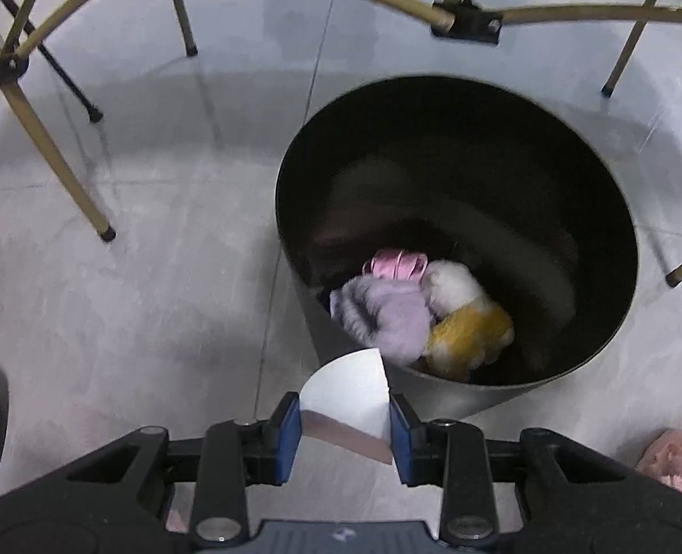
Is the grey tiled floor located at (165, 289) less than 700 mm out from the lens? (Y/N)
Y
Which is closer to where the photo was taken from, the spot at pixel (604, 365) or the spot at pixel (286, 40)?
the spot at pixel (604, 365)
What's the camera's distance to the white wedge-shaped block located at (346, 398), in mm?
135 mm
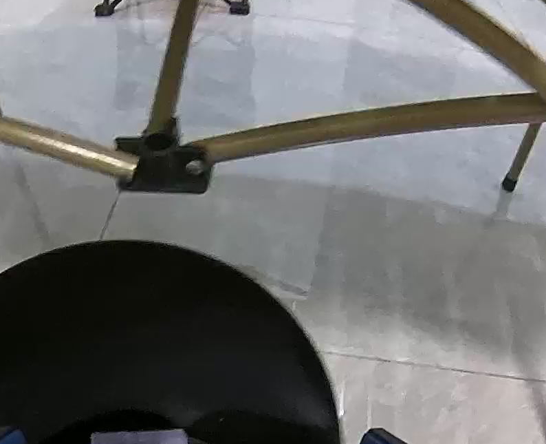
Is the bin located at (110, 297) less than 100 mm out from the lens? (Y/N)
N
Which is closer to where the photo was taken from, the spot at pixel (31, 62) or the spot at pixel (386, 343)?
the spot at pixel (386, 343)
What's the camera's distance to the spot at pixel (340, 230), in mm?
650 mm
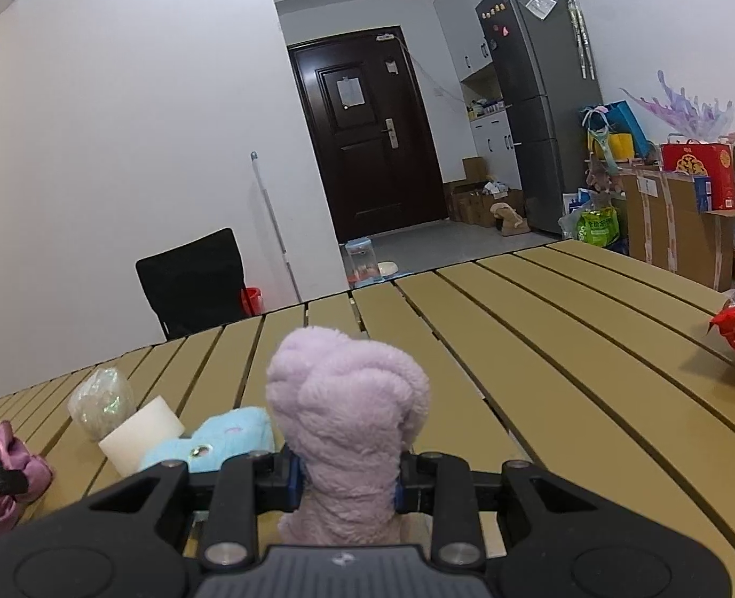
Is the spot at pixel (74, 175) less than 2300 mm out from the lens? (Y/N)
Y
Which is closer to where the photo was taken from, the spot at pixel (321, 153) or the tall fridge located at (541, 101)?
the tall fridge located at (541, 101)
What's the camera's distance to the spot at pixel (97, 255), in mm?
1532 mm
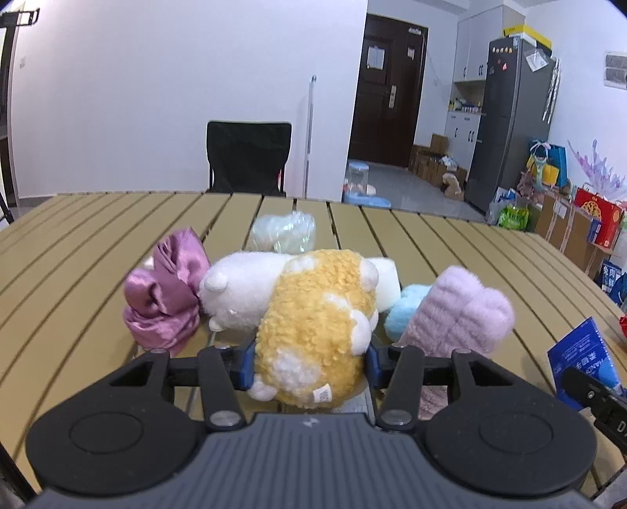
Is the white plush toy located at (243, 291) less than 70 mm out from the lens? (Y/N)
N
Which is closer to where the photo was taken from, the purple satin cloth located at (164, 297) or the spot at pixel (365, 144)?
the purple satin cloth located at (164, 297)
What's the camera's distance to the yellow plush toy located at (317, 325), in mm?
116 mm
